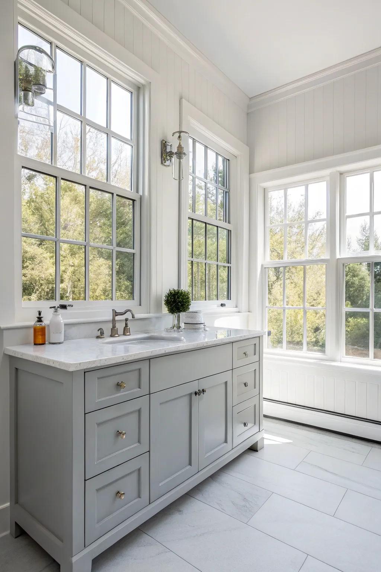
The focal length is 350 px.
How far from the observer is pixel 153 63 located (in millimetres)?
2541

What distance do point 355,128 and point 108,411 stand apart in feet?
9.86

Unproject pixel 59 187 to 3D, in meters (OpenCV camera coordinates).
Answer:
(-0.75, -0.56, 1.99)

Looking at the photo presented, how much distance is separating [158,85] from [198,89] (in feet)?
1.90

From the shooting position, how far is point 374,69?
9.53 ft

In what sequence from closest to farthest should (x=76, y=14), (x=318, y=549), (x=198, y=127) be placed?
1. (x=318, y=549)
2. (x=76, y=14)
3. (x=198, y=127)

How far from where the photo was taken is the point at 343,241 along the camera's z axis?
3182 mm

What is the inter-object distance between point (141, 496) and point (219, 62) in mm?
3288

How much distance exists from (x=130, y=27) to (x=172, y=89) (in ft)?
1.63

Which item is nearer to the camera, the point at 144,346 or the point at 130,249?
the point at 144,346

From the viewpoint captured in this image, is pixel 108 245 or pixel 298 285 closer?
pixel 108 245

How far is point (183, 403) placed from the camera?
189 cm

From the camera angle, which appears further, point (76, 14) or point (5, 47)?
point (76, 14)

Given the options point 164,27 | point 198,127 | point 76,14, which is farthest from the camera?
point 198,127

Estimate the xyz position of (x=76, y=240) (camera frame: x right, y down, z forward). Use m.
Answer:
(-0.68, -0.27, 2.09)

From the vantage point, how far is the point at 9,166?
172cm

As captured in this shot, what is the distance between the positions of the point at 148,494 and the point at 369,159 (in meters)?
2.93

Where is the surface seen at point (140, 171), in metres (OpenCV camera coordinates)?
(-0.36, -0.83, 2.52)

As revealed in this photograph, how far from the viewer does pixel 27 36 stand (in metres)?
1.87

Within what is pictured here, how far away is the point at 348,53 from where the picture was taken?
9.57ft

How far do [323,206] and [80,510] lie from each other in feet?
9.88

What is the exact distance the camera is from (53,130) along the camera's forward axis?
1.93 metres

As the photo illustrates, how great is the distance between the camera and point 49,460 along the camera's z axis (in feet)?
4.74
